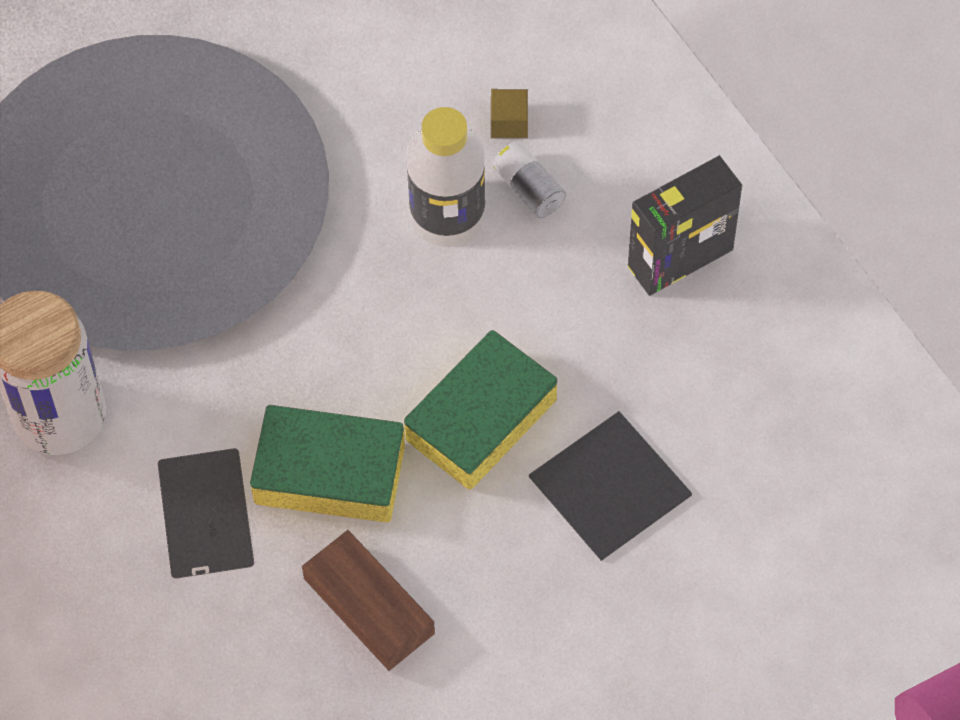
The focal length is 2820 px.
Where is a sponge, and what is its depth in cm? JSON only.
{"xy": [328, 463], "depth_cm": 181.4}
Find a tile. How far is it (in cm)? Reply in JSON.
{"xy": [610, 485], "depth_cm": 183.5}
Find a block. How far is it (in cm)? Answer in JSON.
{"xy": [368, 600], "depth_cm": 177.9}
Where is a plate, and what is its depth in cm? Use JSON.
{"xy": [157, 188], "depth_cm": 194.3}
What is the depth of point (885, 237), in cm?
273.6
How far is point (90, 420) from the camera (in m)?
1.831
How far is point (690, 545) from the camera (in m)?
1.820
